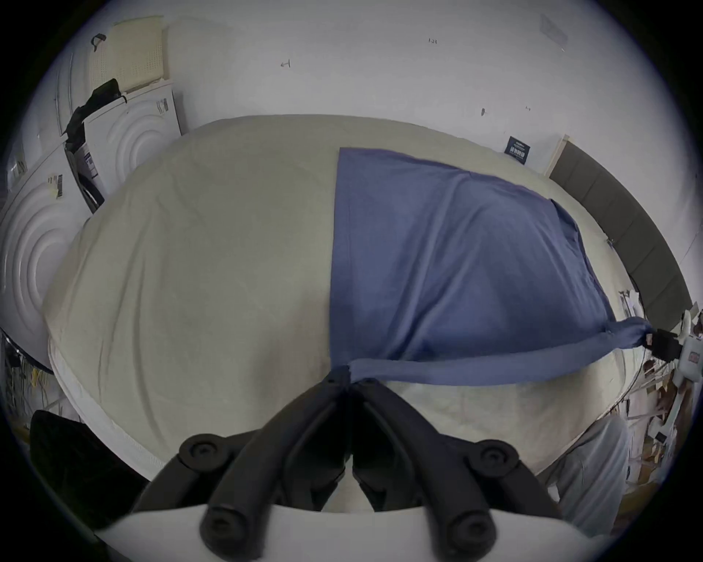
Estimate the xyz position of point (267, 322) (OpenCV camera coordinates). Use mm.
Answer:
(-78, 38, 181)

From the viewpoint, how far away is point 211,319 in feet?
0.570

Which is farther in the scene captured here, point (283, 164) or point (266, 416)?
point (283, 164)

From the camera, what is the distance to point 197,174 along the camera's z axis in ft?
1.081

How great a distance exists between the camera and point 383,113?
2.512 ft

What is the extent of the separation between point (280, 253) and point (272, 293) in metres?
0.050

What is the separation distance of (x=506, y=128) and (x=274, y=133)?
1156 millimetres

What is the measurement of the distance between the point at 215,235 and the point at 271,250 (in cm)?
9.1

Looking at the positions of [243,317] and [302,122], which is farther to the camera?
[302,122]

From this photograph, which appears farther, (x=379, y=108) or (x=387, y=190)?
(x=379, y=108)

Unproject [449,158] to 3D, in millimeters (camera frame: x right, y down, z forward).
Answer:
(273, -347, 473)

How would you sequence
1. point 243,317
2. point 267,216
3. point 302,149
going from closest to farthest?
point 243,317
point 267,216
point 302,149

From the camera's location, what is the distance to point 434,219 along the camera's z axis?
0.277 metres

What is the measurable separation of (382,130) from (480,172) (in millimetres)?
349

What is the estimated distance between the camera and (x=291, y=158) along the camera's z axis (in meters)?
0.364

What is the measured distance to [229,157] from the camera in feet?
1.226

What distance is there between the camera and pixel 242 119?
686mm

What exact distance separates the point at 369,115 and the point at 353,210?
860 mm

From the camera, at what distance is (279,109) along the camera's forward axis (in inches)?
29.16

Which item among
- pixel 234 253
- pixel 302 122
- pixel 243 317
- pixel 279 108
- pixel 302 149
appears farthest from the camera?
pixel 279 108

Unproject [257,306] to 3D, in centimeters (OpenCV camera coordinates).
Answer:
(-9.1, 2.4, 18.7)

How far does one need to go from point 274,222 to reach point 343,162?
0.662 ft

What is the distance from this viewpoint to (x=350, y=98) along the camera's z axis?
71.5 centimetres
